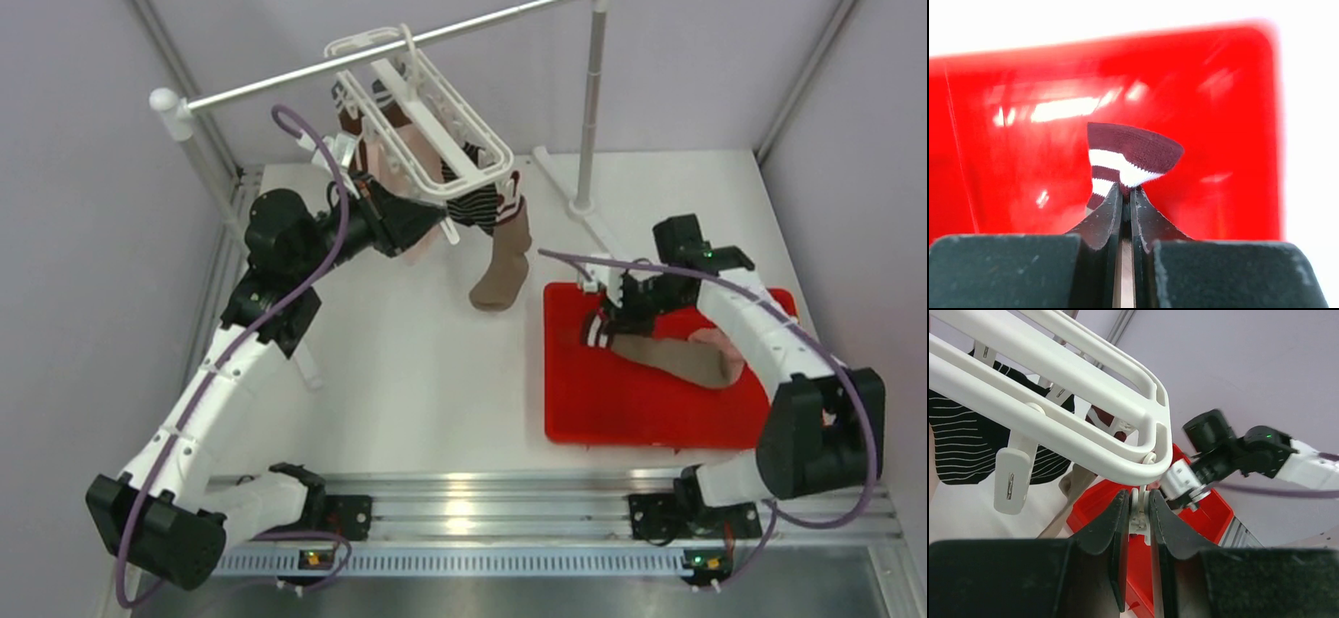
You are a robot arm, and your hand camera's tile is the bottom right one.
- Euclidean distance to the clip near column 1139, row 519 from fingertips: 1.5 cm
